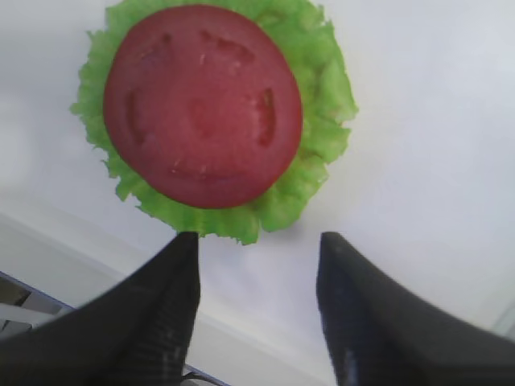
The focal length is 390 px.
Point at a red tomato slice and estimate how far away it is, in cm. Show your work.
Location: (203, 108)
Edges: (128, 34), (279, 175)
Apparent size = √((279 - 128)² + (175 - 34)²) = 207 px
Actual size ≈ 8.3 cm
Distance from the camera = focal length × actual size / apparent size = 390 × 8.3 / 207 = 15.6 cm
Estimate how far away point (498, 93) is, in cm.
17.2
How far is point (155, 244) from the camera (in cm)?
21.5
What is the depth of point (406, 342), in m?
0.061
